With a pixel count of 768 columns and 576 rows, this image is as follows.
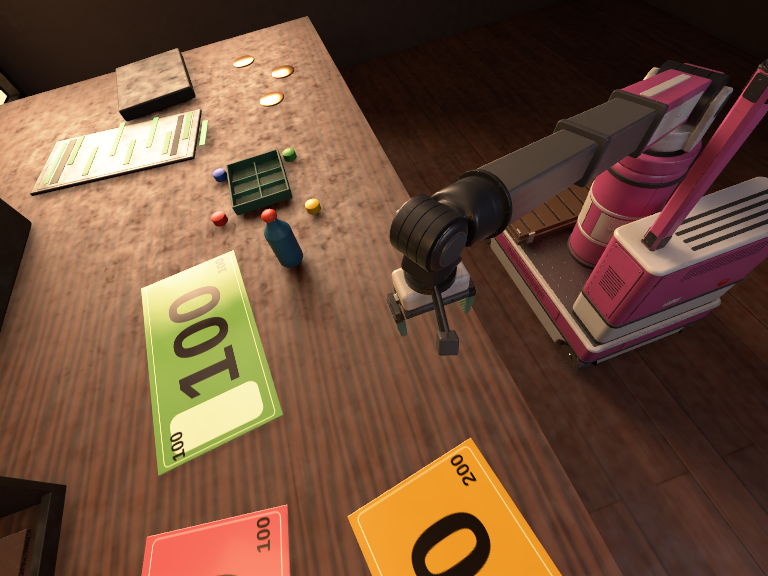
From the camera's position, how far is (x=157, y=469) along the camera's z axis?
2.541ft

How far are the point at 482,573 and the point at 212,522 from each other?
0.490 metres

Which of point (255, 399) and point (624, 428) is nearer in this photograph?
point (255, 399)

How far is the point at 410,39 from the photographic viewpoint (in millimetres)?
3125

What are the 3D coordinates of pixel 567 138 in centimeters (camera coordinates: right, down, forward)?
(29.1, -23.7, 60.0)

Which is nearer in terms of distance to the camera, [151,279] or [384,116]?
[151,279]

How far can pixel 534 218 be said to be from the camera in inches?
65.47

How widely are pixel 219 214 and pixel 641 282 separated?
1.210 m

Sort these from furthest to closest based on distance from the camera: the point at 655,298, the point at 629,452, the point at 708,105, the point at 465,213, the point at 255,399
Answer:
the point at 629,452 → the point at 655,298 → the point at 708,105 → the point at 255,399 → the point at 465,213

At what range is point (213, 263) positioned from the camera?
1064 mm

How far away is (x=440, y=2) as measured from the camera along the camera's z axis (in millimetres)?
2982

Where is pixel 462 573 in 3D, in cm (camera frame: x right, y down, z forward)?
(12.9, 46.8, 61.9)

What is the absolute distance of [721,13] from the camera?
8.628 feet

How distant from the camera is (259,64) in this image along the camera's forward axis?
1695mm

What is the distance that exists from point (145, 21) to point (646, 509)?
12.177 feet

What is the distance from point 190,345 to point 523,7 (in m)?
3.799

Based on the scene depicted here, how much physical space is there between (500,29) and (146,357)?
3.583m

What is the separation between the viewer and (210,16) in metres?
2.586

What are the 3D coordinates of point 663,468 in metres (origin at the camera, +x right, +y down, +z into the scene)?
(0.975, 0.630, 1.319)

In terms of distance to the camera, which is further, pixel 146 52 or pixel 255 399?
pixel 146 52

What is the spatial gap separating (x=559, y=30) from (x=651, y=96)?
2970 mm

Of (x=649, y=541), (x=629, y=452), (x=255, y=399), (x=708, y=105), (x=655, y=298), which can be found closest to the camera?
(x=255, y=399)

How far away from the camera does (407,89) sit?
2836 mm
